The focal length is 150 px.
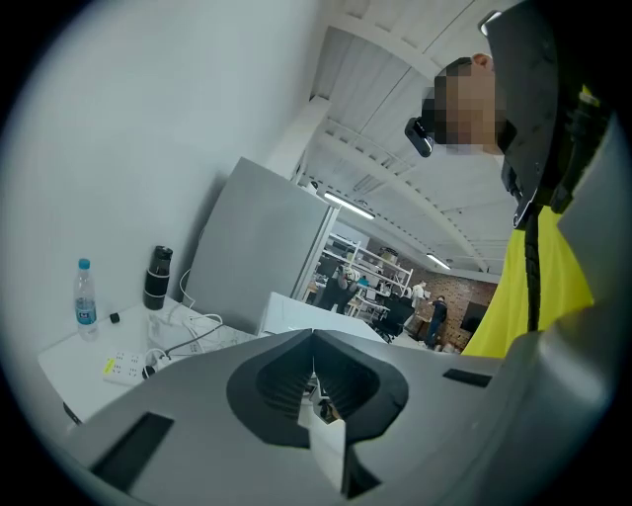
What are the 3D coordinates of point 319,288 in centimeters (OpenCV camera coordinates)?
(4.9, 56.5, 237.8)

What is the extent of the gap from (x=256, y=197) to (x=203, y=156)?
0.293 meters

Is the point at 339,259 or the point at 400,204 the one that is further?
the point at 339,259

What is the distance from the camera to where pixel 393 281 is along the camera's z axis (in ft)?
12.842

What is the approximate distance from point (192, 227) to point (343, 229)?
156.43 inches

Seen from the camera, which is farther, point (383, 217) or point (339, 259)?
point (383, 217)

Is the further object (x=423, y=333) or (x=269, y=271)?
(x=423, y=333)

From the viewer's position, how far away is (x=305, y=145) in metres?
1.306

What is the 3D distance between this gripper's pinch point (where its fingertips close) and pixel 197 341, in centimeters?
59.0

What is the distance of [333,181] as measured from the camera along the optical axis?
326.2 centimetres

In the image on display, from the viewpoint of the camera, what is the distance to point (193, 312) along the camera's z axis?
1.768 feet

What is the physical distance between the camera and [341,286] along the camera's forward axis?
7.050 feet

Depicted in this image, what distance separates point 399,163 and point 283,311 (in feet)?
8.254

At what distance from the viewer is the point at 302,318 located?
452 mm

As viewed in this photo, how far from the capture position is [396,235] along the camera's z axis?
13.452 ft

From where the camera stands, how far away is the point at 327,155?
8.060 ft

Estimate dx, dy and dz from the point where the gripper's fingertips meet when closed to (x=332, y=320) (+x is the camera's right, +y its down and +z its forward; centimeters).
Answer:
(5.2, 20.2, 42.6)

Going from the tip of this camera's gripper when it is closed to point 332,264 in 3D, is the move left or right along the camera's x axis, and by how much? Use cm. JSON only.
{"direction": "right", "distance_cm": 32.5}

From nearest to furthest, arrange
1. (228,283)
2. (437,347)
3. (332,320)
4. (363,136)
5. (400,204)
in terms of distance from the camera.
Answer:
(332,320), (228,283), (363,136), (400,204), (437,347)

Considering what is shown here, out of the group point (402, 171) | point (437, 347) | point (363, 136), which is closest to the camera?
point (363, 136)

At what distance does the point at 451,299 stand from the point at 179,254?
602.4cm

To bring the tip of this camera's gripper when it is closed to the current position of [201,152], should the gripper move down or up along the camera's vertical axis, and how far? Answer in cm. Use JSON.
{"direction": "up", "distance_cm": 46.1}

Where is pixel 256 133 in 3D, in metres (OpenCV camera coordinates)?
(-0.383, -0.762, 0.767)

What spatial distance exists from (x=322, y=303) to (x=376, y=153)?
248.9cm

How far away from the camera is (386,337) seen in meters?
3.171

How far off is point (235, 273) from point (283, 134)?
1368mm

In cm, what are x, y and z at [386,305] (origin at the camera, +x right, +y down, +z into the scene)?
(172.1, 129.5, 336.6)
